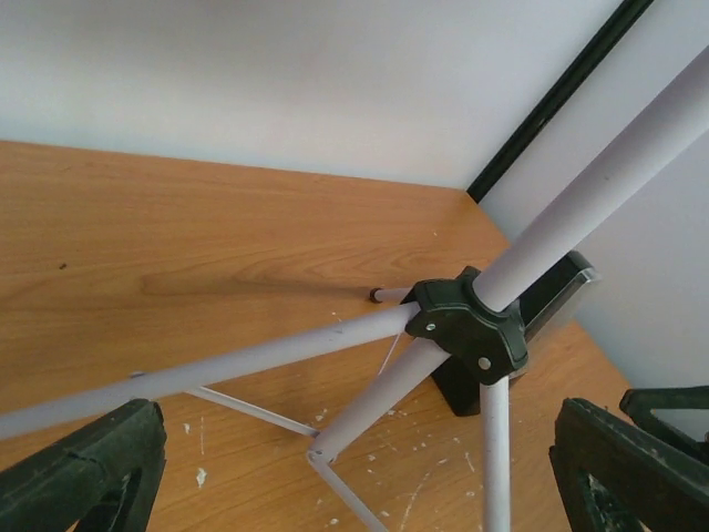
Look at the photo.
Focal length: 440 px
### Let me know the depth of the spot at (433, 464). [centimetres] Digits only.
41.7

### distance from the hub seen at (452, 314) to the spot at (124, 172) (centimetres)? Digits only.
43.7

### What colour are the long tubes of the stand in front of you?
The tubes are white, with a slight lilac tint.

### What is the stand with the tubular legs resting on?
A wood-grain surface.

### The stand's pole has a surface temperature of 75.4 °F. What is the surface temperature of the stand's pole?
The pole's surface temperature is 75.4 °F.

### How far back from the lens is the spot at (536, 193) (centimetres)? Digits only.
85.9

### Report the depth value at the hub seen at (452, 314). [centimetres] Digits only.
19.3

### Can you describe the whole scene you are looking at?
A tripod-like stand with pale tubular legs and a black plastic joint stands on an orange-brown wood-grain surface marked with pale scuffs and specks. Behind it are plain white walls with a dark strip running along the corner between them. Your dark gripper fingers show at the lower left and lower right.

